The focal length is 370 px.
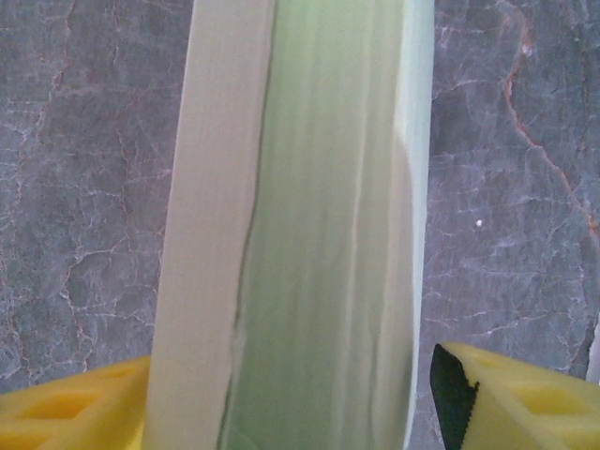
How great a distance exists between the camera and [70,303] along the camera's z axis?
146mm

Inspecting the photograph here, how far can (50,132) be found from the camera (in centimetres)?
15.0

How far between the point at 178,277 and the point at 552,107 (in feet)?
0.692

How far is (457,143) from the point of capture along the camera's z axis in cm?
17.9

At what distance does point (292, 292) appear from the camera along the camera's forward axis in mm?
62

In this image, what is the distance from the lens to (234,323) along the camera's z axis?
2.43 inches

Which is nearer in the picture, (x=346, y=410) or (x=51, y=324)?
(x=346, y=410)

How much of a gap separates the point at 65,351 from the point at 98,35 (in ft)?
0.433

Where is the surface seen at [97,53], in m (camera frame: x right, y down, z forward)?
(-0.084, -0.073, 0.156)

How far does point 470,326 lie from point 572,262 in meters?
0.065

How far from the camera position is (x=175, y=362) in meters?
0.064

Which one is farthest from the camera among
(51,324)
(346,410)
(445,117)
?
(445,117)

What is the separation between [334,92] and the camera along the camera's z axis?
0.202 feet

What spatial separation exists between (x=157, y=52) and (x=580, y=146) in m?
0.214

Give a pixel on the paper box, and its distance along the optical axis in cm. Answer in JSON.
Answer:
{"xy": [319, 234], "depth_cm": 6.2}

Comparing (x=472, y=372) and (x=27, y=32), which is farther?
(x=27, y=32)

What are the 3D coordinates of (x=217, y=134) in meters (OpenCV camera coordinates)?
(-0.013, -0.016, 0.063)

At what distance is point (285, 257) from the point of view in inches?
2.43
